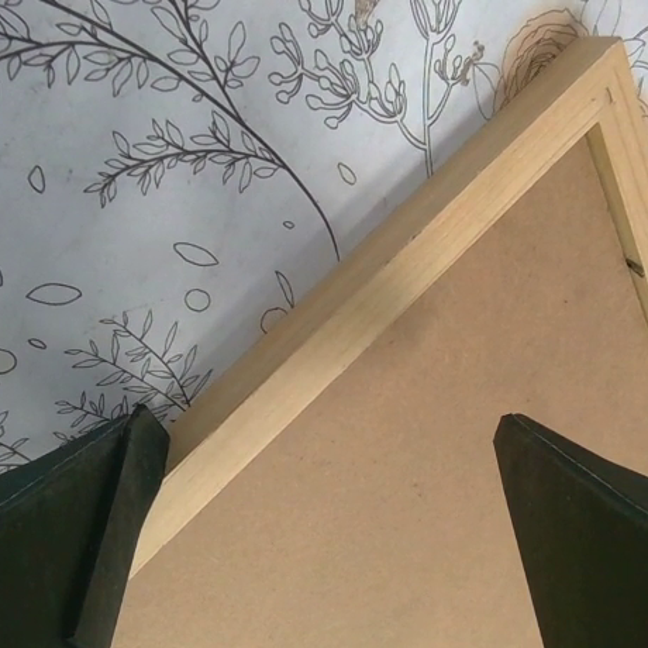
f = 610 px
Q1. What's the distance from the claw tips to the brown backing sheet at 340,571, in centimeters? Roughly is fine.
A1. ~7 centimetres

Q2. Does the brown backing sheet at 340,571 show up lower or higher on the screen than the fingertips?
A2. lower

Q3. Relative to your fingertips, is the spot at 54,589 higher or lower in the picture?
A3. lower

